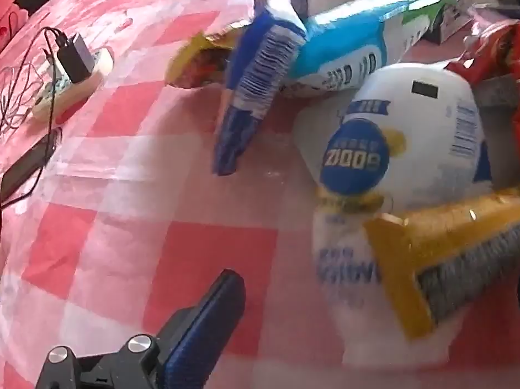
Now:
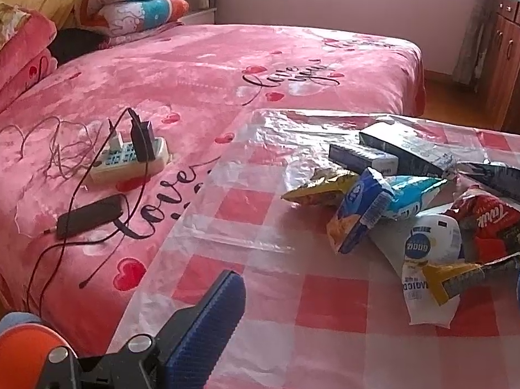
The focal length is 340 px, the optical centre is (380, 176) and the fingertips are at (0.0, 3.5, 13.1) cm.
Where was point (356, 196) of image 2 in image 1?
[237, 52]
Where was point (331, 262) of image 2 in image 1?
[215, 193]
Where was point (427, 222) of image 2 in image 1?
[382, 87]
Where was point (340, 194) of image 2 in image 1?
[229, 56]
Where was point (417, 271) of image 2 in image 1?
[352, 230]
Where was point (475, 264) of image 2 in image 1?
[519, 199]
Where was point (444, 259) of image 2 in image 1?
[434, 190]
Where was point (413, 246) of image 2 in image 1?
[341, 158]
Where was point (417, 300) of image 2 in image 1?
[355, 309]
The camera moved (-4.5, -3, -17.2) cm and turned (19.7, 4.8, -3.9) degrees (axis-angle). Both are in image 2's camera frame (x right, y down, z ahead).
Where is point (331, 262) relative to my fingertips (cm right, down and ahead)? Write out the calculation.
Match in image 1: (215, 193)
Lens distortion: large, but it mostly cancels out here
With the camera's turn undone = (215, 193) rotated by (-19.7, -4.8, 3.9) degrees = (158, 307)
Shift in x = 158 − 331 = -173 px
Pixels from centre = 158 − 380 = -222 px
Depth = (focal length × move right − pixels from centre × move ahead) / shift = (340 × (-4.5) − (-222) × (-17.2)) / (-173) = (-1530 − 3818.4) / (-173) = -5348.4 / (-173) = 30.9 cm
Right of the camera ≈ -4.6 cm
Down from the camera ≈ 8.1 cm
From the fingertips = (right, down, depth) − fingertips = (-4.6, 8.1, 30.9) − (0.0, 3.5, 13.1) = (-4.6, 4.6, 17.8) cm
Would closing now pinch that exact spot? no
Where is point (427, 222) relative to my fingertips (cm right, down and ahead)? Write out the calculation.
Match in image 1: (382, 87)
Lens distortion: small
With the camera's turn undone = (382, 87) rotated by (-19.7, -4.8, 3.9) degrees = (356, 205)
Shift in x = 356 − 427 = -71 px
Pixels from centre = 356 − 380 = -24 px
Depth = (focal length × move right − pixels from centre × move ahead) / shift = (340 × (-4.5) − (-24) × (-17.2)) / (-71) = (-1530 − 412.8) / (-71) = -1942.8 / (-71) = 27.4 cm
Right of the camera = (x − centre x) × depth / focal length = (427 − 380) × 27.4 / 340 = 3.8 cm
Down from the camera = (y − centre y) × depth / focal length = (222 − 176) × 27.4 / 340 = 3.7 cm
From the fingertips = (right, down, depth) − fingertips = (3.8, 3.7, 27.4) − (0.0, 3.5, 13.1) = (3.8, 0.2, 14.3) cm
Would closing now pinch that exact spot? no
